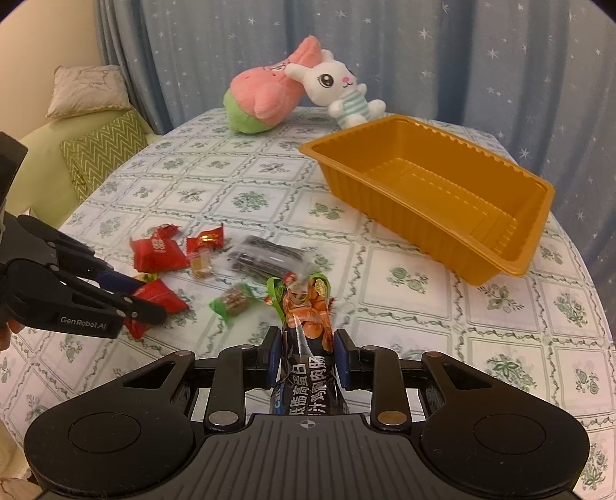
- How far off is the bunny plush at (339, 89) from whoever took this picture? Tell me briefly.
- It's roughly 45.2 cm from the lens.
- Camera distance of the long green-and-black sausage packet at (306, 308)? Tell me briefly.
- The camera is 14.4 cm from the long green-and-black sausage packet at (306, 308).
- Estimate the camera's range to the empty orange tray at (443, 185). Tell me briefly.
- Around 36.5 cm.
- How far back from the lens is the spot at (516, 189)? Tell me briefly.
- The camera is 29.5 cm from the spot at (516, 189).
- How much extra depth does the spot at (151, 320) have over the spot at (112, 313)? Tell me briefly.
- 5.6 cm, approximately.
- How far into the scene is the spot at (306, 146), counting from the camera? Tell me briefly.
- Its depth is about 31.5 cm.
- What is the direct line distance between the empty orange tray at (443, 185) and the long green-and-black sausage packet at (306, 308)? Tell me briefly.
- Just about 32.3 cm.
- Guess how far the spot at (136, 122) is from the lens. Tell me briefly.
- 104.3 cm from the camera.
